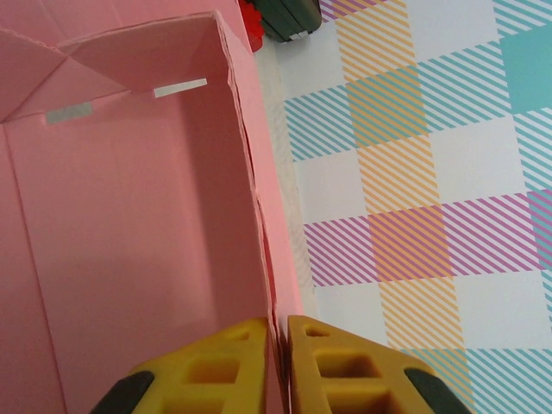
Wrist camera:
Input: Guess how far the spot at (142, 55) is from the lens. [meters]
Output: Roughly 0.102m from the viewpoint.
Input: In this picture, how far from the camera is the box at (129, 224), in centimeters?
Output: Approximately 12.9cm.
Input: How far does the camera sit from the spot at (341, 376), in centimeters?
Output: 7.2cm from the camera.
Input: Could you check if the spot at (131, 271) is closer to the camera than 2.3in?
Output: no
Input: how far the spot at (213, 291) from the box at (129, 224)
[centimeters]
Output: Around 4.1cm, point to point.
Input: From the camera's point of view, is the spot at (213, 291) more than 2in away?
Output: yes
